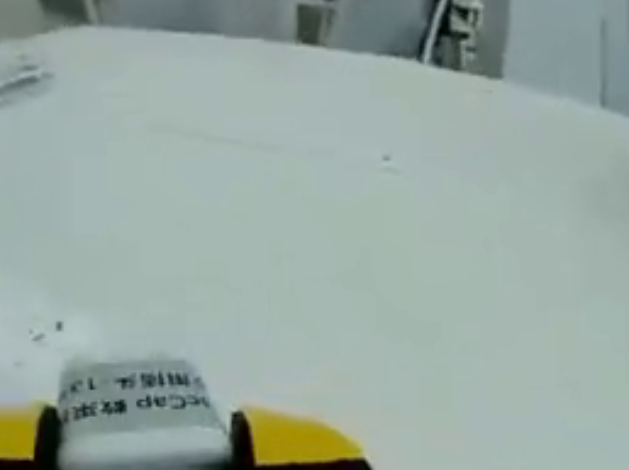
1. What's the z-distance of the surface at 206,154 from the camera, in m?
From where the picture was taken, the surface at 206,154 is about 0.451 metres away.
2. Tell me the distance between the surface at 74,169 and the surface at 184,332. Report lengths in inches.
Measured in 3D, the distance from the surface at 74,169 to the surface at 184,332 is 8.5 inches.
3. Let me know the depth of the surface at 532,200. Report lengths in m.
The surface at 532,200 has a depth from the camera of 0.472 metres.
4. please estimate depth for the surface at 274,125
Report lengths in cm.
From where the picture was taken, the surface at 274,125 is about 54.9 centimetres away.
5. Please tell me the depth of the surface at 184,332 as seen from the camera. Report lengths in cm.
The camera is separated from the surface at 184,332 by 24.8 centimetres.
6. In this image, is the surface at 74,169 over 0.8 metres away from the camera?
No.
